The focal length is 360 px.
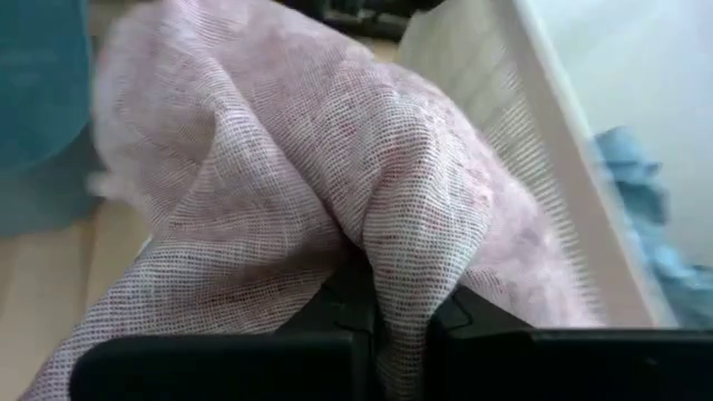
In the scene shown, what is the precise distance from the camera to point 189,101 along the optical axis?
3.89 inches

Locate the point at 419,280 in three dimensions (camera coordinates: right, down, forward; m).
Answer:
(0.013, 0.016, 0.074)

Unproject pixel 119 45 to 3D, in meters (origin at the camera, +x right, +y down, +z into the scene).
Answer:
(-0.077, -0.051, 0.117)

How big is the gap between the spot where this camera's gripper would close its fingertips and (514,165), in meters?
0.15

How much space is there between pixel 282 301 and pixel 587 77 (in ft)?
1.65

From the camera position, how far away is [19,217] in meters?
0.23

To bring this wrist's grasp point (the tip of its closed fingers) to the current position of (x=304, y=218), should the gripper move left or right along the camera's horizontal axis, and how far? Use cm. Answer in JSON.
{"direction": "left", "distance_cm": 2.3}

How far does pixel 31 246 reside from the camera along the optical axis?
0.865 feet

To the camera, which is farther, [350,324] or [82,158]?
[82,158]

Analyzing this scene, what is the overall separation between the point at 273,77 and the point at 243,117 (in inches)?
0.80

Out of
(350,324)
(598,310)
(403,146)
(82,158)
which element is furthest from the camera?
(82,158)

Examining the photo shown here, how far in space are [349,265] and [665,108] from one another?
449 millimetres

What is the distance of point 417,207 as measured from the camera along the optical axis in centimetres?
7.7

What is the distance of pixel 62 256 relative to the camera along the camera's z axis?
26.8 cm

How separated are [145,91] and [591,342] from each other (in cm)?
12.1

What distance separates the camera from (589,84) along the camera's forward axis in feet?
1.46

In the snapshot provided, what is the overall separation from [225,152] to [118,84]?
5.4 centimetres

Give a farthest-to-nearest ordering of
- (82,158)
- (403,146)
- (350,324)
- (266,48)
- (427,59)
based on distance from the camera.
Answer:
(427,59)
(82,158)
(266,48)
(403,146)
(350,324)

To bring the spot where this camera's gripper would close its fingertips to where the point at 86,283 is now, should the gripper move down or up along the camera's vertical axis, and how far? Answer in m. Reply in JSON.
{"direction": "down", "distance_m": 0.042}

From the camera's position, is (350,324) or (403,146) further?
(403,146)

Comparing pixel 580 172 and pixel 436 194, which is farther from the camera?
pixel 580 172

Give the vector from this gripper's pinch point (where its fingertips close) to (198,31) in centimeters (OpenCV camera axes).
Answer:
(-5.9, -7.2, 0.3)

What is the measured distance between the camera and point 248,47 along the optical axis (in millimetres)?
113

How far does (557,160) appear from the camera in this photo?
0.19 metres

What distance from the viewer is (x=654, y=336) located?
3.5cm

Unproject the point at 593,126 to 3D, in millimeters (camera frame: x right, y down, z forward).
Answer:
(294, -92, 442)
